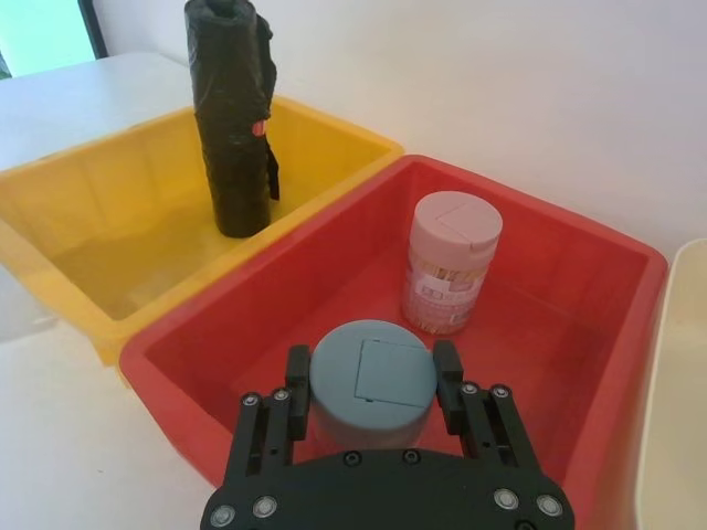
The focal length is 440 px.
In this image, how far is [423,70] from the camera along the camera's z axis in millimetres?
387

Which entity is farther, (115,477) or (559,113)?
(559,113)

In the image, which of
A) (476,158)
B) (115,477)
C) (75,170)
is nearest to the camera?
(115,477)

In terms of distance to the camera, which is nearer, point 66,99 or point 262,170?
point 262,170

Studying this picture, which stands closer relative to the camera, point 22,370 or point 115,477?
point 115,477

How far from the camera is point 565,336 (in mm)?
287

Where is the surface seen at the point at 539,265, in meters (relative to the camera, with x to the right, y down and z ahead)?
(0.125, 0.000, 0.294)

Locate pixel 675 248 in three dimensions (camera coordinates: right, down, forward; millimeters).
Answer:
(242, -12, 325)

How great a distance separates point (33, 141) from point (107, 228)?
201 millimetres

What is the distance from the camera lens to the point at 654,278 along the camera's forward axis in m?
0.232

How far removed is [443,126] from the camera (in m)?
0.403

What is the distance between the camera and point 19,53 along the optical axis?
43.48 inches

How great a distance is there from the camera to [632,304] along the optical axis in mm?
217

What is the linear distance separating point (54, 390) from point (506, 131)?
37.1cm

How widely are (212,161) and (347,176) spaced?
110 millimetres

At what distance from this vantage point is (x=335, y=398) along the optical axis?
164mm

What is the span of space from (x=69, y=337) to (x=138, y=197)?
12.9cm

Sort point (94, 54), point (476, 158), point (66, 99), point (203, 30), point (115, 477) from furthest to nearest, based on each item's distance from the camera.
point (94, 54) → point (66, 99) → point (476, 158) → point (203, 30) → point (115, 477)

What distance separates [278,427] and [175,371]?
8.9 cm

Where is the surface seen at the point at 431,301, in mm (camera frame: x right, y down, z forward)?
(45, 22, 259)

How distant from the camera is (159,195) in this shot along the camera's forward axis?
1.188 ft

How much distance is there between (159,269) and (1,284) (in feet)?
0.335

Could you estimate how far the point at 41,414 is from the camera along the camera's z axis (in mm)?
230
